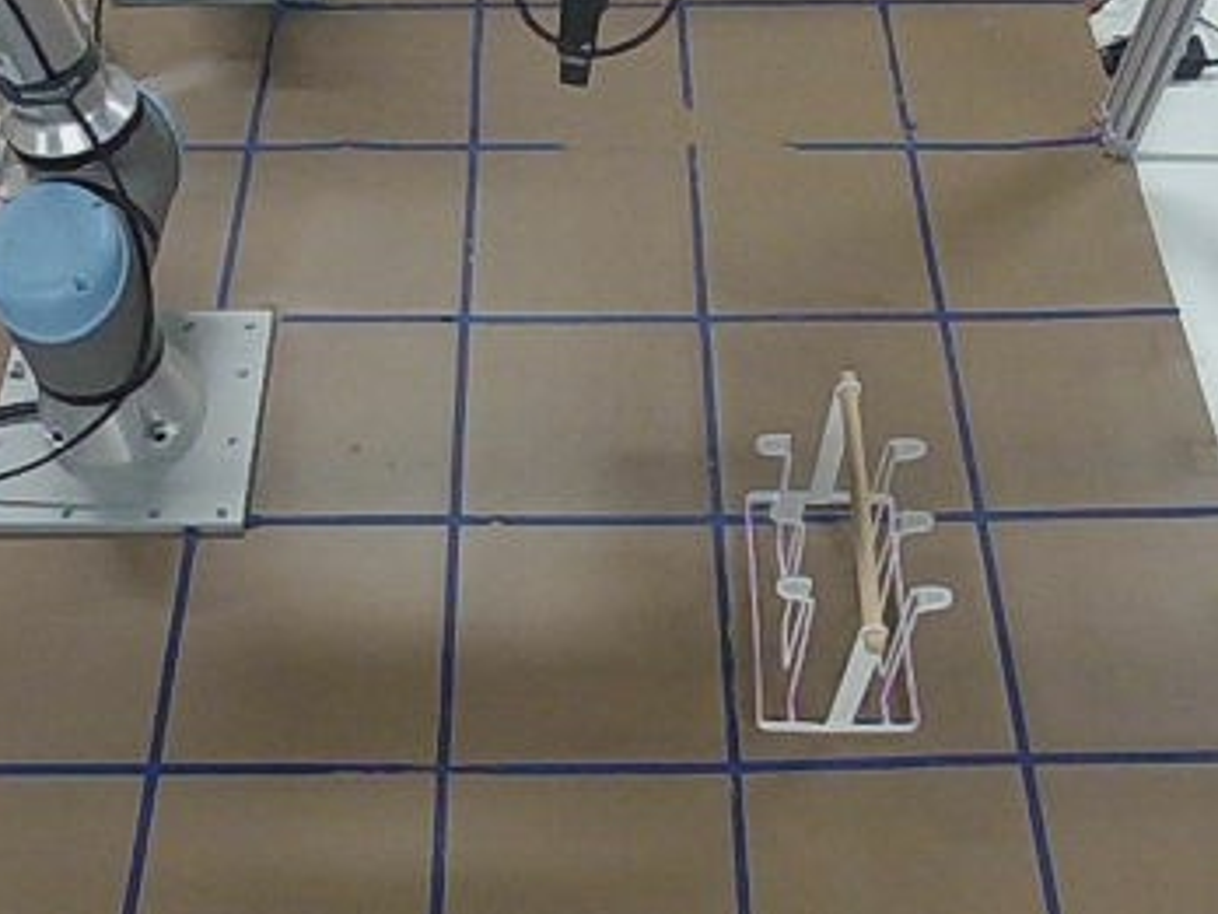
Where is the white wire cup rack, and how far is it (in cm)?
(831, 607), 112.6 cm
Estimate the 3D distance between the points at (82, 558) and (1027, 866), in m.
0.848
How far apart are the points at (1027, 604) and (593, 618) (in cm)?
38.1
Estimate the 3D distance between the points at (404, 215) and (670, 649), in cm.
57.8
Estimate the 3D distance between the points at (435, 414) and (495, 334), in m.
0.114
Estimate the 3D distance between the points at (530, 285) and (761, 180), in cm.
29.0
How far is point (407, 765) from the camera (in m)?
1.061
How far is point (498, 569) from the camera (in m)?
1.153
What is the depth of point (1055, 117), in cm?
143.7
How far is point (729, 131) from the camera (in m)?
1.432
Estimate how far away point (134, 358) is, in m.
1.109
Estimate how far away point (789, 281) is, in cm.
131.5
